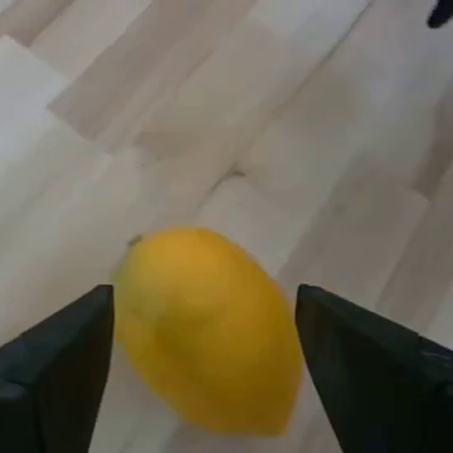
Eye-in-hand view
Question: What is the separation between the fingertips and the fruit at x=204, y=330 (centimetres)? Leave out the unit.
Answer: 1.2

